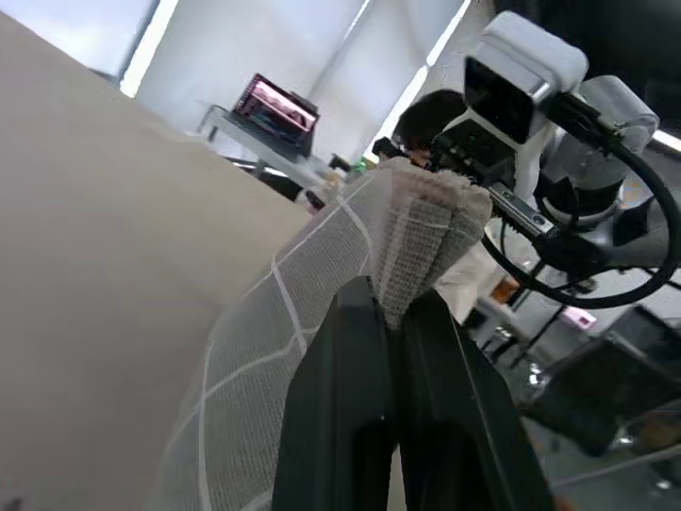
From this vantage point, how far off is the spot at (587, 256) in centimetres? Roughly is fine. Number only.

34

What's the depth of the spot at (322, 225) in this frame in centimetres? Roughly is fine. Number only.

16

Kindly provide the distance between the spot at (322, 225) and the spot at (269, 277). In centimetres, please. Roughly is fine. Number only.

3

the spot at (204, 467) or the spot at (507, 44) nearer to camera

spot at (204, 467)

What depth would a depth sensor at the camera report for the spot at (304, 270) in centimetres? Roughly is fine. Number only.

15

Based on this photo, what's the distance between the spot at (409, 171) and the spot at (204, 467) in centimetres? Roughly is fine. Number only.

9

Which is further off, the spot at (409, 171) or the spot at (269, 277)?

spot at (269, 277)

